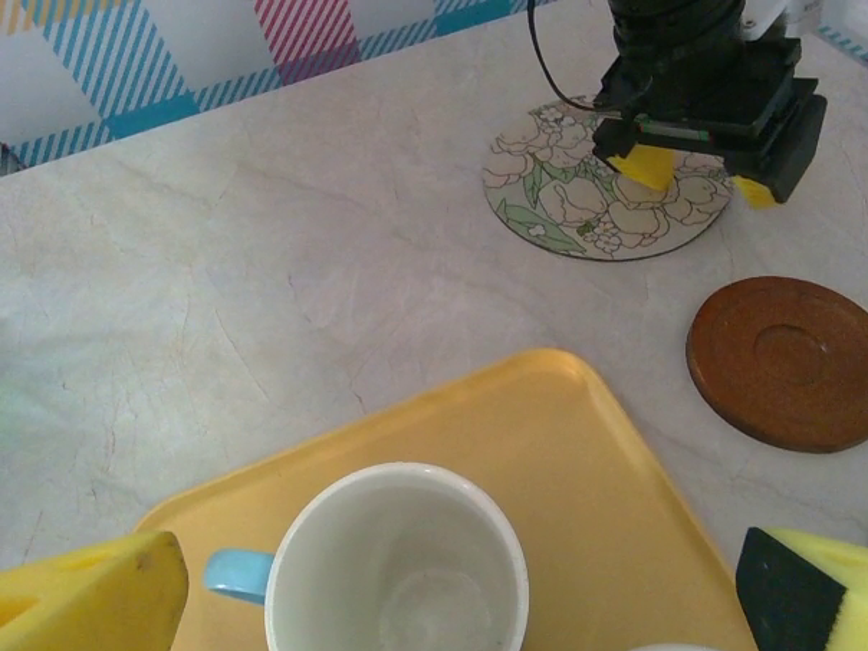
Which is it in the photo: is the tray located at (x=575, y=431) up or down from the cup located at (x=395, y=582)?
up
Gripper to the right of the cup located at (x=395, y=582)?
yes
Would the gripper be moving away from the tray located at (x=575, y=431) if it traveled left?
yes
Would a 4 inches forward shift leave the gripper's fingertips beyond the tray located at (x=575, y=431)?
no
